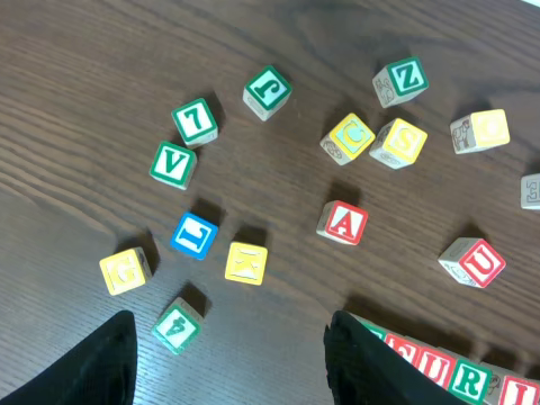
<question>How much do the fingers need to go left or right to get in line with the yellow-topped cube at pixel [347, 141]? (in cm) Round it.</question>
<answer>Right by 10cm.</answer>
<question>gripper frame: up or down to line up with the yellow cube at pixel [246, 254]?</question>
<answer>Down.</answer>
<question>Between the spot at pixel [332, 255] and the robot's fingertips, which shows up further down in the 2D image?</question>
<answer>The robot's fingertips.</answer>
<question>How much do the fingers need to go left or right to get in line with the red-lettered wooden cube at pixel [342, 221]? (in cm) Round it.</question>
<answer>Right by 9cm.</answer>
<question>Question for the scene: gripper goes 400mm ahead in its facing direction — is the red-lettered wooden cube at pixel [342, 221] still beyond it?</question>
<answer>No.</answer>
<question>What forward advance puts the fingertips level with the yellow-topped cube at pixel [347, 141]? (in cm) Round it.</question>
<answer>22cm.</answer>
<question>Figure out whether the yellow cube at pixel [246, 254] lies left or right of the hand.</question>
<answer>Right.</answer>
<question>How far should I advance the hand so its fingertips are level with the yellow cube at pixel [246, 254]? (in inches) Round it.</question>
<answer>7in.</answer>
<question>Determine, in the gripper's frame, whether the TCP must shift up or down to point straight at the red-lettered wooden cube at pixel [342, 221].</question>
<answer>Down.</answer>
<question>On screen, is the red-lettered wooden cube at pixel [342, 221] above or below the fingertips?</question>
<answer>Above.</answer>
